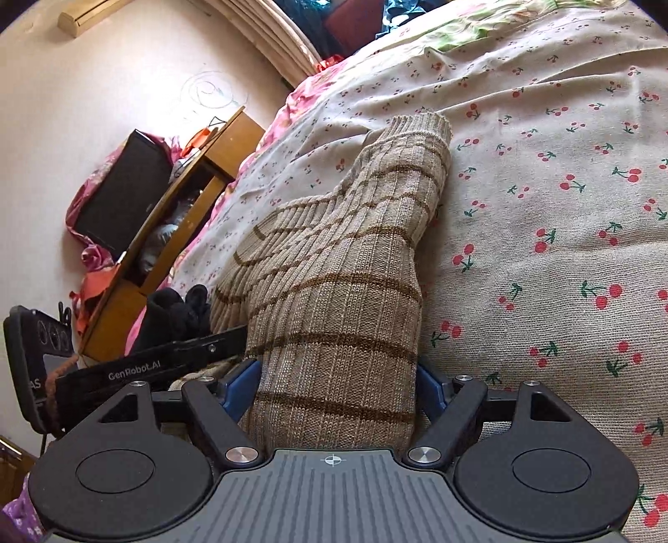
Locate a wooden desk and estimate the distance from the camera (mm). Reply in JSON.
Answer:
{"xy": [184, 209], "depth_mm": 1290}

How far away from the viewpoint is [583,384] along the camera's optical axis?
3.33 inches

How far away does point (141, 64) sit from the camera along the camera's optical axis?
1395 mm

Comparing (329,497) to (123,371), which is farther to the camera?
(123,371)

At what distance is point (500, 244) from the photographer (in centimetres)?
14.5

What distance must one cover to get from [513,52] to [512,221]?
0.775ft

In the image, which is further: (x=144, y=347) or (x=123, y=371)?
(x=144, y=347)

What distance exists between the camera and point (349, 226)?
15.4 cm

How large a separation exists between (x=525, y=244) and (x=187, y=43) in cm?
258.1

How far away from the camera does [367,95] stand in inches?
15.49

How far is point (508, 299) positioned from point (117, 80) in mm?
2350

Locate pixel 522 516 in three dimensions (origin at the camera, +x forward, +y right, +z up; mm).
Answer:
(35, 32, -39)

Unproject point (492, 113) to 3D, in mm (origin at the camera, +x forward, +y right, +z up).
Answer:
(203, 129, 144)

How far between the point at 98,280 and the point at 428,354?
4.902 feet

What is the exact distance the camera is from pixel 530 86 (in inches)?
6.86

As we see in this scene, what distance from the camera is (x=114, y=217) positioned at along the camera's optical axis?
133.0cm

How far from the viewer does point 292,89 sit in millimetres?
2151

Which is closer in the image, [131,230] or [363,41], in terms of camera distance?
[131,230]
